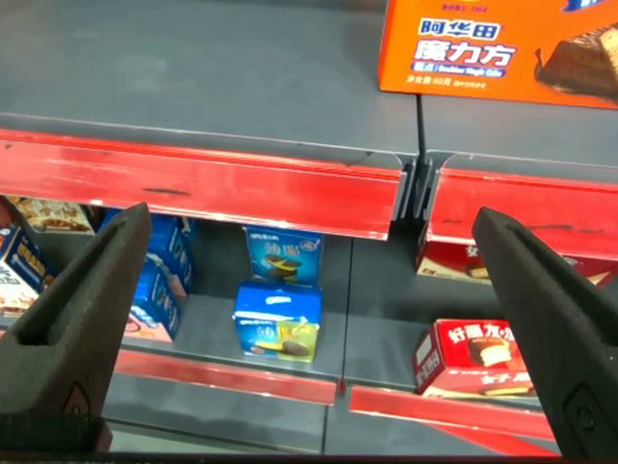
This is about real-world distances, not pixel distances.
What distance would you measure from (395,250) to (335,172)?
0.45 metres

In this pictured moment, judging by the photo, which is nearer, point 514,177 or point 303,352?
point 514,177

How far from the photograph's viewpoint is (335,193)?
225 millimetres

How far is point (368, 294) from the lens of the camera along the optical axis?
60.7 cm

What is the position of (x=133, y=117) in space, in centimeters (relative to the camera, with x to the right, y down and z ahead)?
(-9.7, -6.3, 22.9)

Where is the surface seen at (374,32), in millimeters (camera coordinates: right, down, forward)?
(42, -131, 283)

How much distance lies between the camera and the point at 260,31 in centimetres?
28.0

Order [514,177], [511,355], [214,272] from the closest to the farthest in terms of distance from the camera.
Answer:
[514,177] < [511,355] < [214,272]

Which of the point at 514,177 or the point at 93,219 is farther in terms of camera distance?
the point at 93,219

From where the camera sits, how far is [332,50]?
270 mm

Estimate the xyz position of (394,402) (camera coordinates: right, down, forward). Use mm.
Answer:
(108, 218, 549)

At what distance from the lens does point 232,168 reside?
0.22m

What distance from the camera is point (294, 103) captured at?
0.787ft

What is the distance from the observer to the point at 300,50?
0.883 feet

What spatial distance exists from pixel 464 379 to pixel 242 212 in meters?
0.36

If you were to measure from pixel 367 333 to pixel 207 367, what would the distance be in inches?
8.53

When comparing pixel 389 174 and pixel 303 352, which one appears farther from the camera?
pixel 303 352

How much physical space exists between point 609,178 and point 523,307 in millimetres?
158

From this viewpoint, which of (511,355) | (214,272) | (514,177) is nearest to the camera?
(514,177)

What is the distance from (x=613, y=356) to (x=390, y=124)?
0.572 ft

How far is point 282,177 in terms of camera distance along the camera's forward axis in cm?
22.2

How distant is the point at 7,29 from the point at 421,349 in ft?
1.66

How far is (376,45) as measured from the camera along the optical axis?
275 mm
